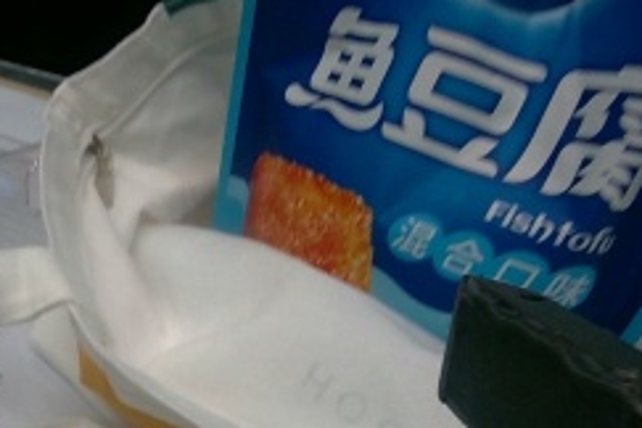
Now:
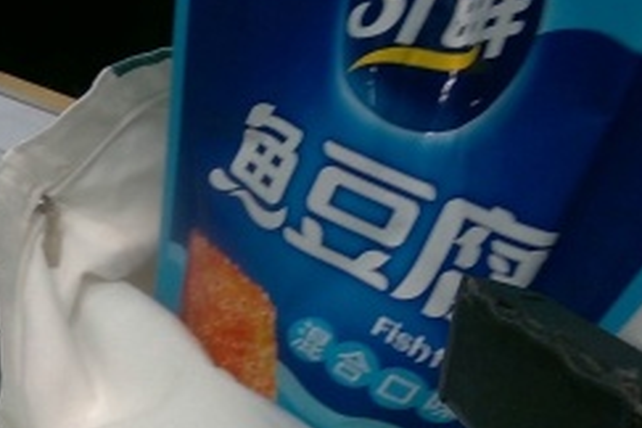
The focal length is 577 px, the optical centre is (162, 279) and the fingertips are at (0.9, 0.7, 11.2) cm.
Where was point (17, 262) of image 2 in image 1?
[73, 197]
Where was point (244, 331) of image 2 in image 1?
[332, 243]
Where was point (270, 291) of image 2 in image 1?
[365, 194]
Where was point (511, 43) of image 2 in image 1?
out of view
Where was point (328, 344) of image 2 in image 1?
[435, 238]
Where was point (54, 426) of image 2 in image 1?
[133, 351]
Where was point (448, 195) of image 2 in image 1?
[563, 71]
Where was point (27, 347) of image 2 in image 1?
[96, 277]
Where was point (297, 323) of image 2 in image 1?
[398, 221]
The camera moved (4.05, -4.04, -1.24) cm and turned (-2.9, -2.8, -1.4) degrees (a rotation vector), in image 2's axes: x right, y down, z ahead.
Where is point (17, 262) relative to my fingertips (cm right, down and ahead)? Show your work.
Same point in image 1: (73, 197)
Lens distortion: small
Corrected for the turn = (73, 197) rotated by (2.9, 2.8, 1.4) degrees = (103, 166)
Shift in y = 166 - 262 = -96 px
Pixels from centre = 166 - 279 = -113 px
Depth = (focal length · move down - pixels from centre · move ahead) / shift = (577 · (-4.04) - (-113) · (-1.24)) / (-96) = (-2331.08 - 140.12) / (-96) = -2471.2 / (-96) = 25.7 cm
Right of the camera = (x - centre x) · depth / focal length = (17 - 162) · 25.7 / 577 = -6.5 cm
Down from the camera = (y - centre y) · depth / focal length = (262 - 279) · 25.7 / 577 = -0.8 cm
From the fingertips = (right, down, depth) - fingertips = (-6.5, -0.8, 25.7) - (0.9, 0.7, 11.2) = (-7.4, -1.5, 14.5) cm
Between the fingers? no
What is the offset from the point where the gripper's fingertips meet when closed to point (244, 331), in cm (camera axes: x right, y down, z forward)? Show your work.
Same point in image 1: (332, 243)
Lens distortion: small
Corrected for the turn = (332, 243) rotated by (2.9, 2.8, 1.4) degrees = (365, 217)
Shift in x = 365 - 244 = 121 px
Pixels from centre = 365 - 162 = 203 px
Depth = (focal length · move right - pixels from centre · move ahead) / shift = (577 · 4.05 - 203 · (-1.24)) / 121 = (2336.85 - (-251.72)) / 121 = 2588.57 / 121 = 21.4 cm
Right of the camera = (x - centre x) · depth / focal length = (244 - 162) · 21.4 / 577 = 3.0 cm
Down from the camera = (y - centre y) · depth / focal length = (331 - 279) · 21.4 / 577 = 1.9 cm
From the fingertips = (right, down, depth) - fingertips = (3.0, 1.9, 21.4) - (0.9, 0.7, 11.2) = (2.1, 1.2, 10.2) cm
Between the fingers? no
